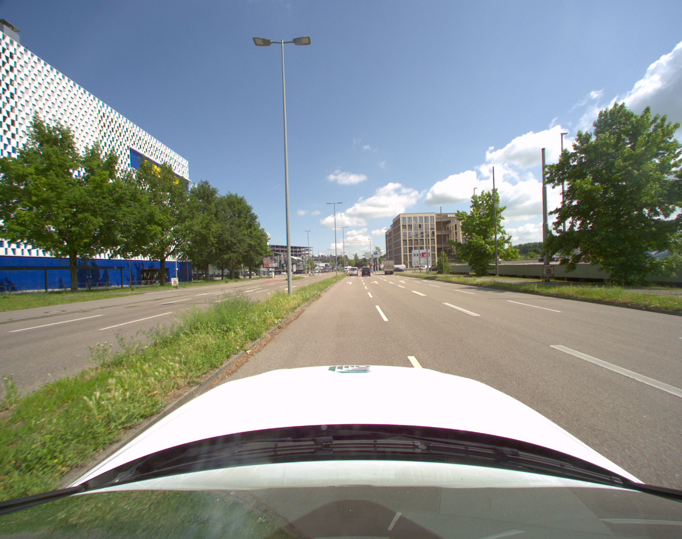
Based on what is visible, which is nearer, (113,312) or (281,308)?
(281,308)

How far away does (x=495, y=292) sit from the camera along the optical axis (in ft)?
48.2

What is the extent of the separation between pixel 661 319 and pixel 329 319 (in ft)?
30.0

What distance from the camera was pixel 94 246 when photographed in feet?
80.0

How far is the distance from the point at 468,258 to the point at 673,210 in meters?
18.7

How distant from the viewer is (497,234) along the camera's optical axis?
25878mm

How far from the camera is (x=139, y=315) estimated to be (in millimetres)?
10495

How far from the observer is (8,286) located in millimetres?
28771

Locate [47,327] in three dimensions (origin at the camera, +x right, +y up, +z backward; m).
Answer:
(-10.20, -1.98, -9.14)

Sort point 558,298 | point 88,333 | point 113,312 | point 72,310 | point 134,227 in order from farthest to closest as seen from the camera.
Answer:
point 134,227 → point 72,310 → point 113,312 → point 558,298 → point 88,333

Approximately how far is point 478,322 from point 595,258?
13501 mm

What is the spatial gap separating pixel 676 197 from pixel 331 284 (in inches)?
872

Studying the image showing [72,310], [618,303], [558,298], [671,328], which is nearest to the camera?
[671,328]

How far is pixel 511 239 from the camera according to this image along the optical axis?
28.7m

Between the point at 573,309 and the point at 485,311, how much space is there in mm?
3059

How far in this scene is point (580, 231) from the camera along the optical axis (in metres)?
15.8

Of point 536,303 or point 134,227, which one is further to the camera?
point 134,227

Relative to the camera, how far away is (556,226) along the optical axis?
1572 centimetres

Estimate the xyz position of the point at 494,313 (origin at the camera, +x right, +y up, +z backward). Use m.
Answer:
(5.08, -1.42, -8.35)

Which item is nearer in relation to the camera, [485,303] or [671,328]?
[671,328]

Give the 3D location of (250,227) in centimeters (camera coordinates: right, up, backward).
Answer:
(-2116, 977, -6051)

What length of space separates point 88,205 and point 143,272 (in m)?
39.3

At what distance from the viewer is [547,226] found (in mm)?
18405
